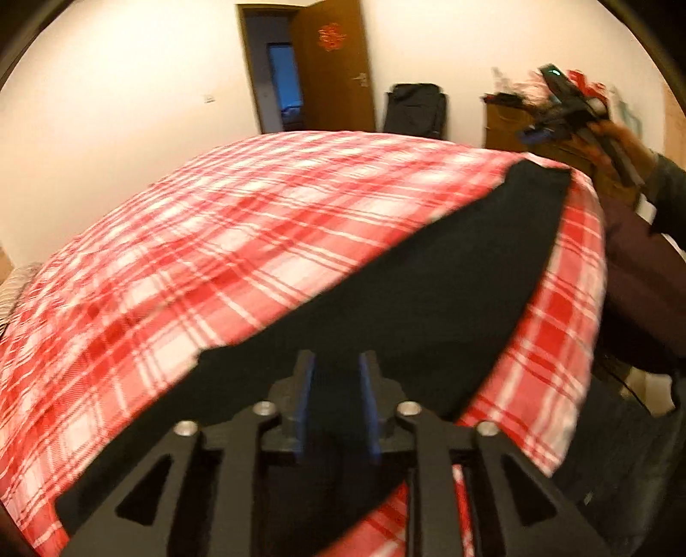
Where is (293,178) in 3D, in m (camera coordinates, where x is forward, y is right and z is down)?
(0.498, -0.083, -0.233)

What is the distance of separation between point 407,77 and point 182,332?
2.417 metres

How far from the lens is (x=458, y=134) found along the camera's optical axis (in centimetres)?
163.1

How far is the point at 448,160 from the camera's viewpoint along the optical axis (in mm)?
476

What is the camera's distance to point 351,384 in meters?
0.153

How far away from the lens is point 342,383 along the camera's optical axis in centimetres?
15.4

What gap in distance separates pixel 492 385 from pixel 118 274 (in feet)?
1.682

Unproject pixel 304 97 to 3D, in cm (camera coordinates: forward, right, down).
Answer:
(231.4, -33.3, -217.8)

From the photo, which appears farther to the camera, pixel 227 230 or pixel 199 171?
pixel 199 171

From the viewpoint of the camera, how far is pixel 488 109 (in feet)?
3.342

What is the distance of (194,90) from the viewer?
1.359m

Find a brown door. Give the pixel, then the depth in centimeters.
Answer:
[334, 69], 184.8 centimeters

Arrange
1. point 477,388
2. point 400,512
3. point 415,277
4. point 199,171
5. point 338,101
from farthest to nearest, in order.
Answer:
point 338,101, point 199,171, point 415,277, point 477,388, point 400,512

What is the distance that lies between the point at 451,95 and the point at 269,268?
2.139 meters

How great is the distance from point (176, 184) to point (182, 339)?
79.7 cm

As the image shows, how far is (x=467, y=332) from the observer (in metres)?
0.167

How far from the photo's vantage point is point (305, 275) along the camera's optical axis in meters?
0.269

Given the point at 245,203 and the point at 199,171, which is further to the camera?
the point at 199,171
